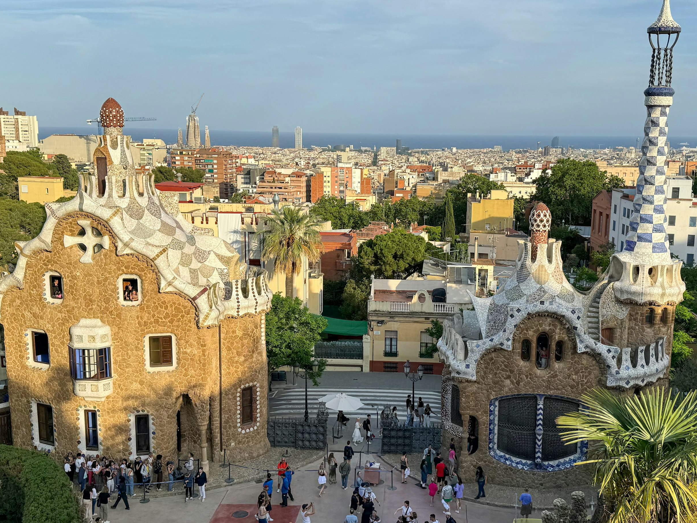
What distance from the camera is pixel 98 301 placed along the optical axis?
29223mm

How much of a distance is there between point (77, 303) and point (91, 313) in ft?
2.15

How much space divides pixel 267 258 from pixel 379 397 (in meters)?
12.6

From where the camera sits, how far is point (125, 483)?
89.6ft

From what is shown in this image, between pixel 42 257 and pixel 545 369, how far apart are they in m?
18.8

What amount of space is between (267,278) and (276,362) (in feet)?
37.0

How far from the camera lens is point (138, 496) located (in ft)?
92.8

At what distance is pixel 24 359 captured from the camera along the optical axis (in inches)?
1211

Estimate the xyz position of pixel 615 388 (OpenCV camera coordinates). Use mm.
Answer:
(9250, 4399, 26565)

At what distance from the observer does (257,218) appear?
5920 cm

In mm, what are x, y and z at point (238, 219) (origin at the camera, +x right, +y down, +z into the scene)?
(-7976, -3058, 57263)

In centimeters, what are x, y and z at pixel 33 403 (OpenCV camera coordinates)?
(-1223, 551, 3112)

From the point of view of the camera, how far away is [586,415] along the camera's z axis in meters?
22.7

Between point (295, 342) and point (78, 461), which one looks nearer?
point (78, 461)

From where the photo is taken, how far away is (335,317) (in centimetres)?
5595

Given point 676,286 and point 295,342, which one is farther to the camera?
point 295,342

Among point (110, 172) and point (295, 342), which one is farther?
point (295, 342)

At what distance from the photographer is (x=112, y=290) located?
29.2 m

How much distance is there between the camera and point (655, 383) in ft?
89.1

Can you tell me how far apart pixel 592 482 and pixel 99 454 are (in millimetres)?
18415

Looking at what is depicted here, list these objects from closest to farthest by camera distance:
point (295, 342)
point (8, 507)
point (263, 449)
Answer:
point (8, 507) → point (263, 449) → point (295, 342)

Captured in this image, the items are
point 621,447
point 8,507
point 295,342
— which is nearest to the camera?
point 621,447

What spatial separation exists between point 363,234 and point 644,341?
162ft
